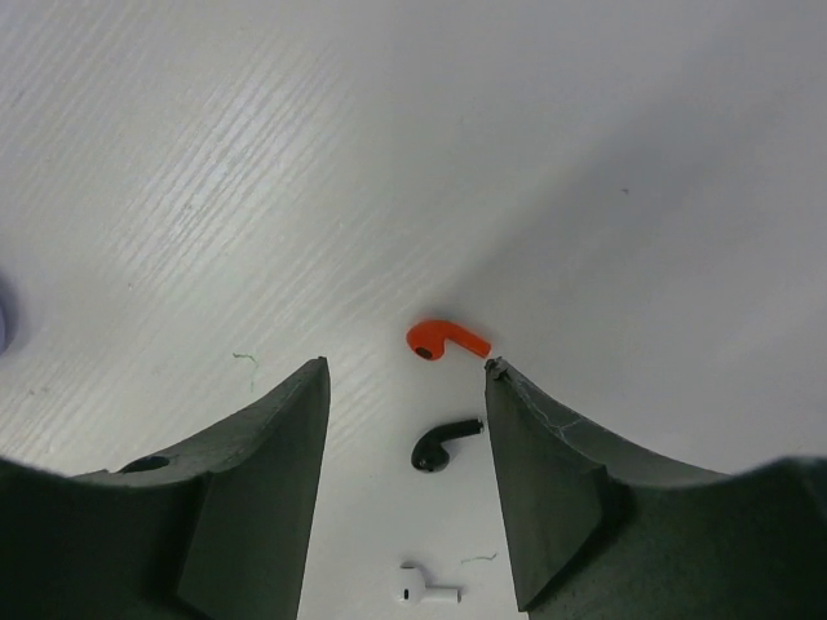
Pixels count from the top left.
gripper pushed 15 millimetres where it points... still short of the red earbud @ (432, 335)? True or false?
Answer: True.
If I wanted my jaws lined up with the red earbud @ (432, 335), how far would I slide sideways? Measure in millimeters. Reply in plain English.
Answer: Looks like 9 millimetres right.
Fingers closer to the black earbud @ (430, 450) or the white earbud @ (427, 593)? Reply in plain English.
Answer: The black earbud.
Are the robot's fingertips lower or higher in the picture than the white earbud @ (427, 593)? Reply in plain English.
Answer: The robot's fingertips are higher in the picture.
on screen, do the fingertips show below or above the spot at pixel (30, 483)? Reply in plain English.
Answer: In the photo, the fingertips are above the spot at pixel (30, 483).
